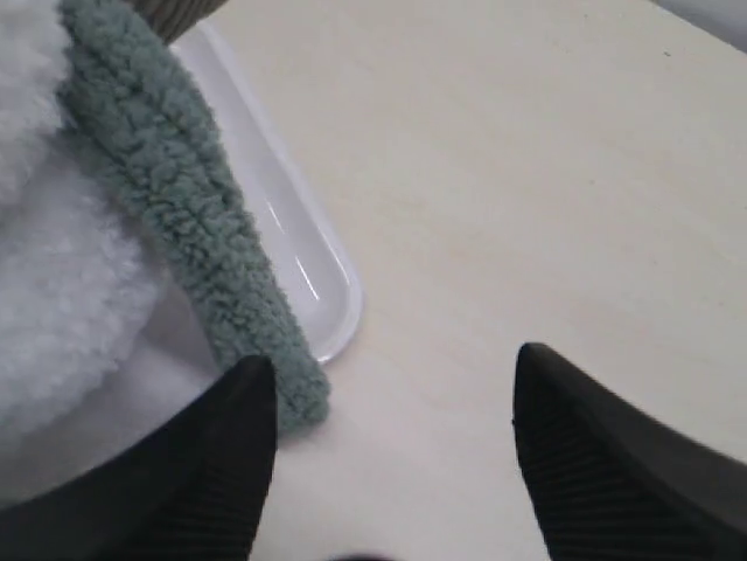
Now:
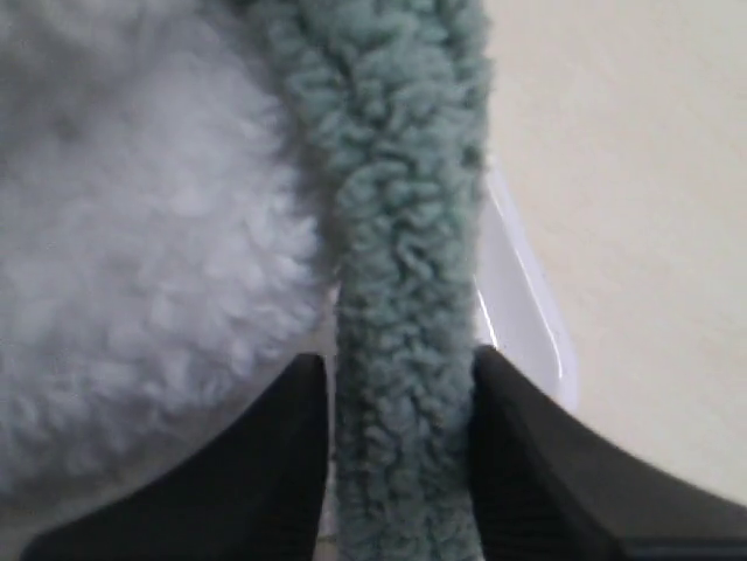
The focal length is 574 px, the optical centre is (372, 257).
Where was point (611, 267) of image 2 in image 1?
[385, 203]
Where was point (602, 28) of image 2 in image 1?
[362, 23]
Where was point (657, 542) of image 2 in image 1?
on the gripper
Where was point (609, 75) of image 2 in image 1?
[371, 61]
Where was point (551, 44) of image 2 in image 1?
[324, 44]
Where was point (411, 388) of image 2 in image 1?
[219, 302]
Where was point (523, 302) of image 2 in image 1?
[324, 240]
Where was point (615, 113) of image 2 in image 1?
[378, 90]
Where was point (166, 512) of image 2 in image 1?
on the gripper
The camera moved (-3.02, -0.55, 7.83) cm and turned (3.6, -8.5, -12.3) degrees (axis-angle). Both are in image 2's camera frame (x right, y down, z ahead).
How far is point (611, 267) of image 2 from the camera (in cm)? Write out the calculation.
Same point in image 1: (385, 203)
Lens distortion: small
With the camera's turn undone = (385, 203) rotated by (-3.6, 8.5, 12.3) degrees = (478, 252)
Disparity in x = 478 - 611 = -133 px
Pixels from centre = 478 - 372 = 106 px
Depth = (focal length × move right - pixels from centre × move ahead) / disparity = (574 × (-3.02) - 106 × 7.83) / (-133) = (-1733.48 - 829.98) / (-133) = -2563.46 / (-133) = 19.3 cm
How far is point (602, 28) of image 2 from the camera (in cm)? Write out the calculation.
Same point in image 1: (362, 23)
Lens distortion: small
With the camera's turn undone = (362, 23) rotated by (-3.6, 8.5, 12.3) degrees = (492, 73)
Disparity in x = 492 - 602 = -110 px
Pixels from centre = 492 - 372 = 120 px
Depth = (focal length × move right - pixels from centre × move ahead) / disparity = (574 × (-3.02) - 120 × 7.83) / (-110) = (-1733.48 - 939.6) / (-110) = -2673.08 / (-110) = 24.3 cm
